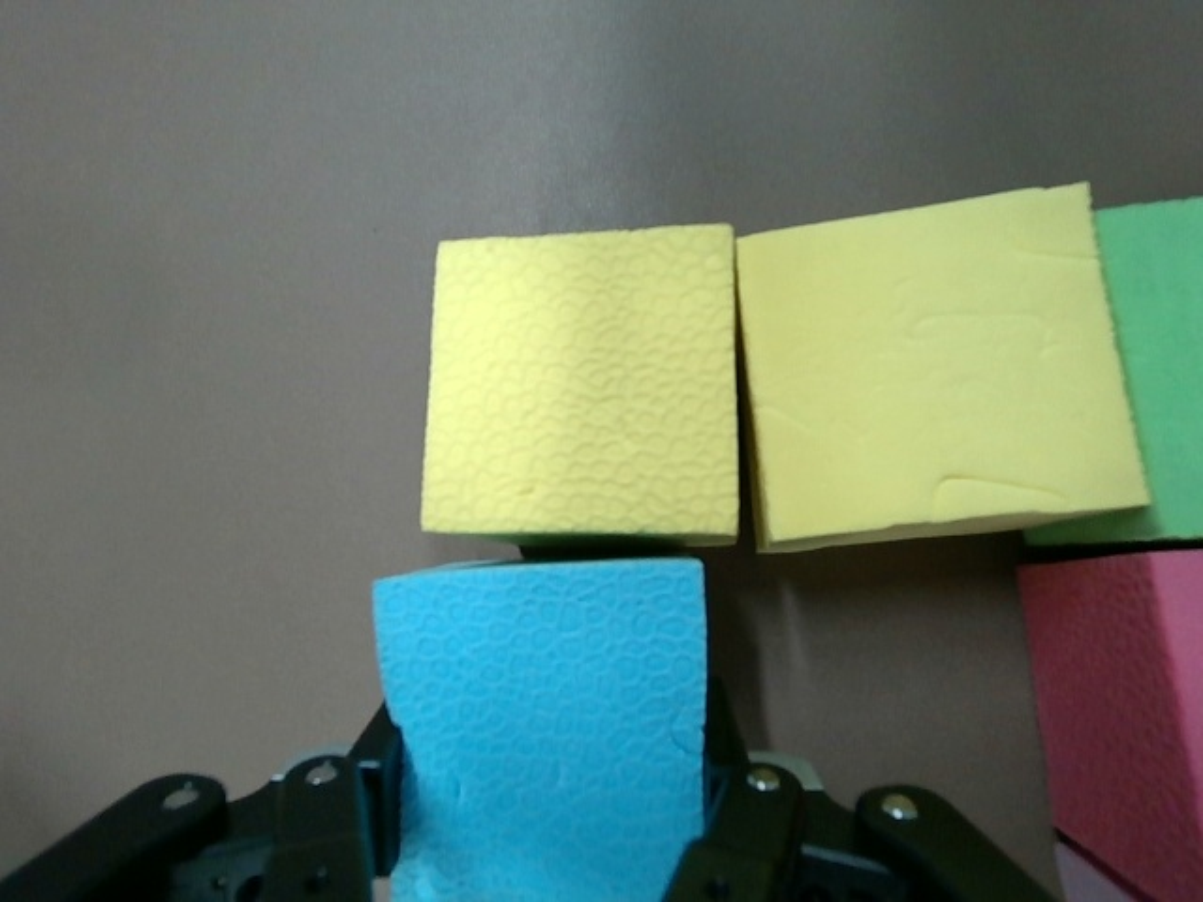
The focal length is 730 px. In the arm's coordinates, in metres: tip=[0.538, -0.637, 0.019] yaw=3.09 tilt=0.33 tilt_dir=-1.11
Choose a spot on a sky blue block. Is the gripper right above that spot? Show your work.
Sky blue block: at (546, 684)
Spot straight below the gripper: (561, 734)
Gap right in the image ≈ 0.007 m, after correcting for the viewing angle (in raw pixels, the point is left of the landing spot)
Gap up in the image ≈ 0.015 m
Image right, in the arm's axes = (cos(yaw), sin(yaw)) = (cos(3.09), sin(3.09)) = (-0.999, 0.052)
Image up, in the arm's axes = (-sin(yaw), cos(yaw)) = (-0.052, -0.999)
Move = gap right * image right + gap up * image up = 0.007 * (-0.999, 0.052) + 0.015 * (-0.052, -0.999) = (-0.008, -0.015) m
New position = tip + move = (0.538, -0.637) + (-0.008, -0.015) = (0.530, -0.652) m
Distance to move = sqrt((-0.008)^2 + (-0.015)^2) = 0.017 m
Lined up (within 0.02 m)? 0.017 < 0.02, so yes
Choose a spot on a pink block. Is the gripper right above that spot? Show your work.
Pink block: at (1113, 621)
Spot straight below the gripper: (561, 734)
Gap right in the image ≈ 0.108 m
Gap up in the image ≈ 0.024 m
Image right, in the arm's axes = (cos(yaw), sin(yaw)) = (cos(3.09), sin(3.09)) = (-0.999, 0.052)
Image up, in the arm's axes = (-sin(yaw), cos(yaw)) = (-0.052, -0.999)
Move = gap right * image right + gap up * image up = 0.108 * (-0.999, 0.052) + 0.024 * (-0.052, -0.999) = (-0.109, -0.018) m
New position = tip + move = (0.538, -0.637) + (-0.109, -0.018) = (0.429, -0.655) m
Distance to move = sqrt((-0.109)^2 + (-0.018)^2) = 0.110 m
Lined up (within 0.02 m)? 0.110 >= 0.02, so no
